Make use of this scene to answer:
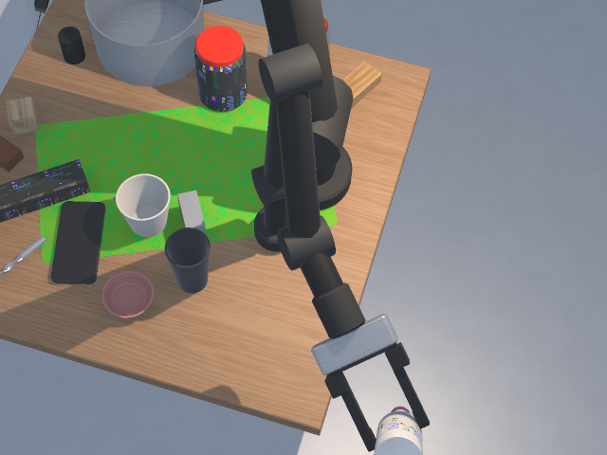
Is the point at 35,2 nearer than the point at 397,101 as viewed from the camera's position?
Yes

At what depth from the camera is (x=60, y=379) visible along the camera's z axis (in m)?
2.184

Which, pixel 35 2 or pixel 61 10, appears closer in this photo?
pixel 35 2

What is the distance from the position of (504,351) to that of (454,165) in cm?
47.9

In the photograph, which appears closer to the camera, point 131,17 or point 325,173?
point 325,173

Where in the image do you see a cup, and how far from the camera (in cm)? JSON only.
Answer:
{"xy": [144, 204], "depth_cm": 169.3}

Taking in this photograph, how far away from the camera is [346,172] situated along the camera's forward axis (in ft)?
5.580

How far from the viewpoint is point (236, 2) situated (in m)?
2.696

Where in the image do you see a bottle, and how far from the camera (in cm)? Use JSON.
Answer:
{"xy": [398, 434], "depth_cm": 126.1}

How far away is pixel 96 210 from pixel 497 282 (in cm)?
100.9

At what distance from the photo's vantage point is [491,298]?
7.547 ft

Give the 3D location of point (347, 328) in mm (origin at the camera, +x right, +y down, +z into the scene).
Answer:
(57, 130, 1339)

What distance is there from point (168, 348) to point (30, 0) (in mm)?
1434

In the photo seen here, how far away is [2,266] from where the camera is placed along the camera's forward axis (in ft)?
5.390

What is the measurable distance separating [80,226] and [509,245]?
108.3 cm

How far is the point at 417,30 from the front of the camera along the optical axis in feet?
8.741

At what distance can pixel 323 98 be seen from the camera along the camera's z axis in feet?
4.905

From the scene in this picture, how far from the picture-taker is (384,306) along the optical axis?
228.4cm

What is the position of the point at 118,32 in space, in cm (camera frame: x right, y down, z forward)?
(-33.5, -35.2, 187.2)
